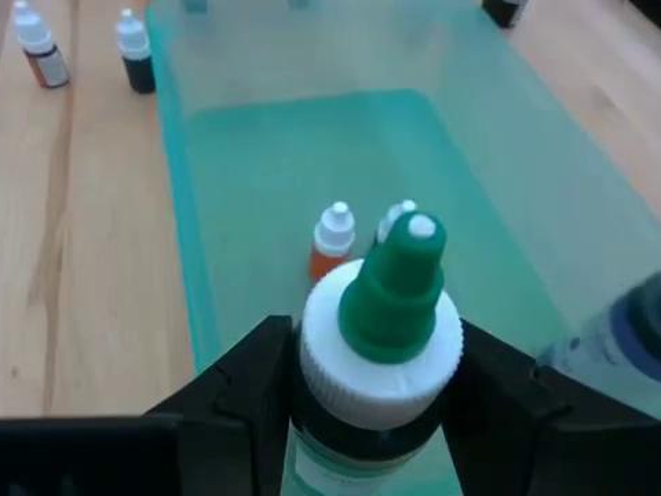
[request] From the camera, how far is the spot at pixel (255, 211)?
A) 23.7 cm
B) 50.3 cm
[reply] A)
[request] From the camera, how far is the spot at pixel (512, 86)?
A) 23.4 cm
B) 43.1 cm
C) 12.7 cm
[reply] A)
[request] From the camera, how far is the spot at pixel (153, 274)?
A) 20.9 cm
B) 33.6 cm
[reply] A)
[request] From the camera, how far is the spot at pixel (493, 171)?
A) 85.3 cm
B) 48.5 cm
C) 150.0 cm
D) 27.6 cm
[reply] D)
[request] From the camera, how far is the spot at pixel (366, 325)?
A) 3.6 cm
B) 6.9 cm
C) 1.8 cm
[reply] B)
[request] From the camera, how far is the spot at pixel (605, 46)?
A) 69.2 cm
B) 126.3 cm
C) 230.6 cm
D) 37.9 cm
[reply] D)
